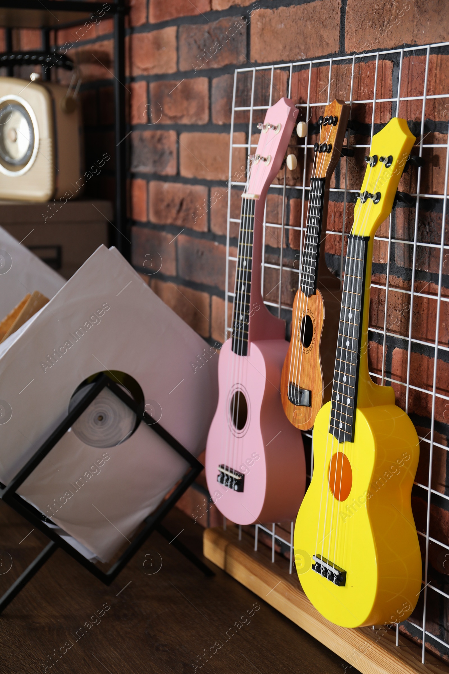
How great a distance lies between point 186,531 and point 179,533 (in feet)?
0.06

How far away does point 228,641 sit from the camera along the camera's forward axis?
1.01 meters

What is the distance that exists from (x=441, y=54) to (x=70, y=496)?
0.82m

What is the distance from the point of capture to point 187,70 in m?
1.30

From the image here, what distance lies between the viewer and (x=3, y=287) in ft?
4.12

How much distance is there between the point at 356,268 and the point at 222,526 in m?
0.70

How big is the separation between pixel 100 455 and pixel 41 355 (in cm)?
19

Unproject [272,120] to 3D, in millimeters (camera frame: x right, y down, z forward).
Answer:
(75, -338, 1014)

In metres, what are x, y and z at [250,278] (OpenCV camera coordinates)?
(0.04, -0.09, 1.04)

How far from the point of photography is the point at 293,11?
3.37 ft

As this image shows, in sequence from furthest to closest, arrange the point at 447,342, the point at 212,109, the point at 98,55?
the point at 98,55, the point at 212,109, the point at 447,342

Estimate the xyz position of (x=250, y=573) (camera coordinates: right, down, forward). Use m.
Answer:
(0.05, 0.42, 1.16)

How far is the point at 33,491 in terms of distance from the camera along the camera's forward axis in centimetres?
101

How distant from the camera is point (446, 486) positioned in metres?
0.85

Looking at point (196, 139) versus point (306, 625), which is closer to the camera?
point (306, 625)

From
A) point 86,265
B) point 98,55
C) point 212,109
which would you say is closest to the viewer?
point 86,265

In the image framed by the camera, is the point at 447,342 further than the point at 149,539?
No

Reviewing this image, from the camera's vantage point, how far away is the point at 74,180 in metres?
1.48

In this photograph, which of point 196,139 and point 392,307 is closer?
point 392,307

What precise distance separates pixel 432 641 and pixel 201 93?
103 cm

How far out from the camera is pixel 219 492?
1.12 meters

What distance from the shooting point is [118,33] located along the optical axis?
57.1 inches

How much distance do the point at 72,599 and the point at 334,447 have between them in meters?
0.57
